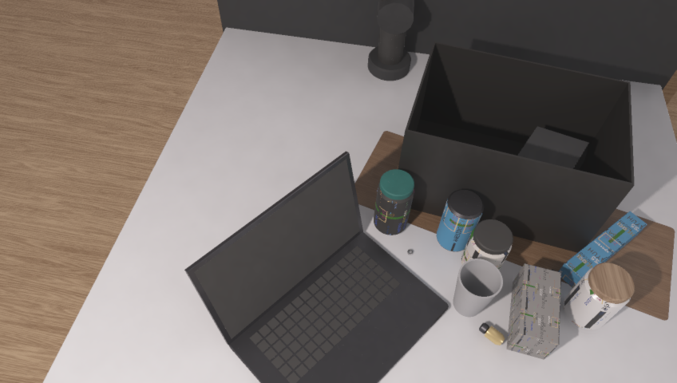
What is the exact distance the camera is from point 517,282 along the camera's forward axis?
93.1cm

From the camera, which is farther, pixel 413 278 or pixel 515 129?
pixel 515 129

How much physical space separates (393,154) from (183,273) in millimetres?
510

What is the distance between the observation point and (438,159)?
3.040ft

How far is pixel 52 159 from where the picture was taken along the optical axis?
6.236ft

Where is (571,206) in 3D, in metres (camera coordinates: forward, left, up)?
(0.917, -0.412, -0.026)

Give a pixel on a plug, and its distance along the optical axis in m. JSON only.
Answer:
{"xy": [492, 333], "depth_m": 0.889}

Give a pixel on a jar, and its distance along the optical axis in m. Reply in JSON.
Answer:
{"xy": [599, 295], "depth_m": 0.836}

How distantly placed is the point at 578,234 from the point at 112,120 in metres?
1.739

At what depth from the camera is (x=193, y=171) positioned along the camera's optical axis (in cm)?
111.4

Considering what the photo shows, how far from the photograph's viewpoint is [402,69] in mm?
1278

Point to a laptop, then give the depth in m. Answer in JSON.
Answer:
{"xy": [314, 290], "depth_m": 0.940}

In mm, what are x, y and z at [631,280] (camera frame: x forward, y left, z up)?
(844, -479, -145)

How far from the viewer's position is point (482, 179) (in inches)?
36.77

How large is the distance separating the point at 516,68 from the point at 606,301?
0.473 metres

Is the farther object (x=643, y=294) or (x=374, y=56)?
(x=374, y=56)

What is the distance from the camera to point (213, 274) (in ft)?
2.559

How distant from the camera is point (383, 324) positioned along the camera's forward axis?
35.62 inches

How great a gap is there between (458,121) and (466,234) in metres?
0.335

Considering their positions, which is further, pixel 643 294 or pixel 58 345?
pixel 58 345
